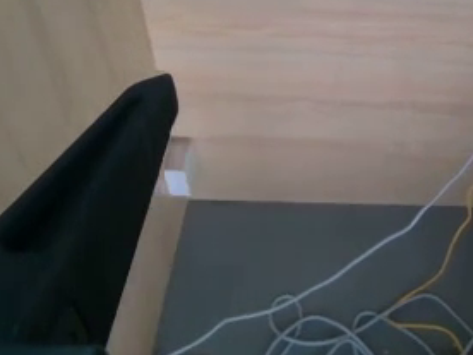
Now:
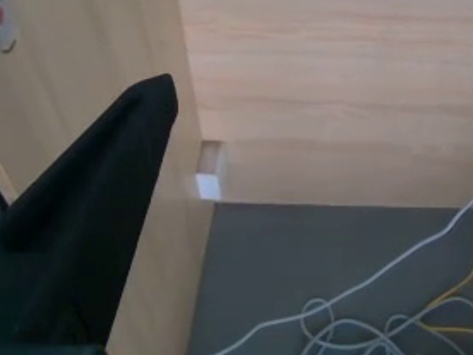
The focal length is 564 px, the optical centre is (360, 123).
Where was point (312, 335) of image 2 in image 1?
[280, 331]
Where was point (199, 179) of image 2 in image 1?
[167, 175]
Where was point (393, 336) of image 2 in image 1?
[360, 333]
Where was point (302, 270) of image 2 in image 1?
[272, 266]
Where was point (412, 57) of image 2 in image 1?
[375, 53]
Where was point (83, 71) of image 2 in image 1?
[19, 64]
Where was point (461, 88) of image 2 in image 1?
[427, 84]
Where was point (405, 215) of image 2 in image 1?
[377, 212]
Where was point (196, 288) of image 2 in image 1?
[164, 284]
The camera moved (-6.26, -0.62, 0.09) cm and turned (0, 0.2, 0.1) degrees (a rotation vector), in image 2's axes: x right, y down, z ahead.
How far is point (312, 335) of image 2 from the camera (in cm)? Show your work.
Same point in image 1: (280, 331)
Lens distortion: small
Corrected for the turn = (280, 331) rotated by (0, -0.2, -0.1) degrees = (278, 331)
Disparity in x = 278 − 312 = -34 px
Pixels from centre = 278 − 360 = -82 px
Depth = (focal length × move right − pixels from centre × move ahead) ÷ disparity = (564 × (-6.26) − (-82) × 0.09) ÷ (-34) = (-3530.64 − (-7.38)) ÷ (-34) = -3523.26 ÷ (-34) = 103.6 cm
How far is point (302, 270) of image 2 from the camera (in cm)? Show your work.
Same point in image 1: (272, 266)
Lens distortion: small
Corrected for the turn = (272, 266) rotated by (0, -0.2, -0.1) degrees = (270, 266)
Disparity in x = 270 − 302 = -32 px
Pixels from centre = 270 − 360 = -90 px
Depth = (focal length × move right − pixels from centre × move ahead) ÷ disparity = (564 × (-6.26) − (-90) × 0.09) ÷ (-32) = (-3530.64 − (-8.1)) ÷ (-32) = -3522.54 ÷ (-32) = 110.1 cm
